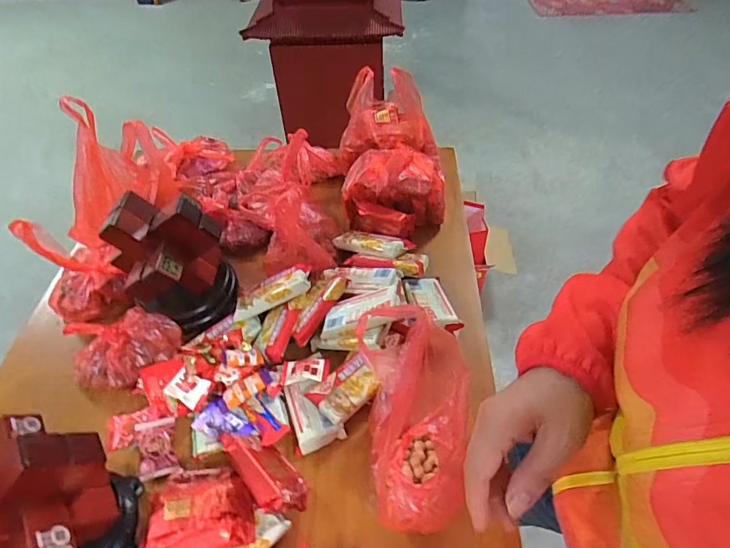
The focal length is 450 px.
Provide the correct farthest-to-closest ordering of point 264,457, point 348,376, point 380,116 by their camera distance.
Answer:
point 380,116 > point 348,376 > point 264,457

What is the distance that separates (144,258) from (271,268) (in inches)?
7.78

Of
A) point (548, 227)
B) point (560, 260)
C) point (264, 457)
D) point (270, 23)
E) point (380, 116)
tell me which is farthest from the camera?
point (548, 227)

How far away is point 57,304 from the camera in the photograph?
2.421 ft

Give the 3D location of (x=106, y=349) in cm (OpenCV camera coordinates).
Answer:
(-39.2, 11.5, 67.7)

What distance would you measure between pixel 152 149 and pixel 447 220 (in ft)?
1.907

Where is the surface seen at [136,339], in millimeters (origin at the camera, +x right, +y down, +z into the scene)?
(-342, 97, 667)

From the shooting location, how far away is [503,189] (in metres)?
2.388

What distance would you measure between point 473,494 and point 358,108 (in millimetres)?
795

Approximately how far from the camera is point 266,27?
4.512 feet

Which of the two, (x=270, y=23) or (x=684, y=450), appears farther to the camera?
(x=270, y=23)

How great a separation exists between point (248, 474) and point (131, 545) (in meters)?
0.155

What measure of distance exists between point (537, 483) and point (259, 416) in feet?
1.311

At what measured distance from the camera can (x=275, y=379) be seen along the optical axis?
67.0 cm

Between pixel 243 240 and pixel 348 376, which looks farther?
pixel 243 240

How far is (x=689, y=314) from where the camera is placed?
243mm

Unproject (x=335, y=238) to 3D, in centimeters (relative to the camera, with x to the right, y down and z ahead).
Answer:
(-5.5, -6.6, 84.2)

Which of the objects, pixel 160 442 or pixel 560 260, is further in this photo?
pixel 560 260

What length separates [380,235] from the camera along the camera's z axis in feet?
2.788

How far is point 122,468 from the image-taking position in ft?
1.978

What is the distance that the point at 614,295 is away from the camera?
0.369 m

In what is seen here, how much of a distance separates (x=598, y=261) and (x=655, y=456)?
1.762 meters

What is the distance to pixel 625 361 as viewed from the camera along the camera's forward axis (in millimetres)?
286
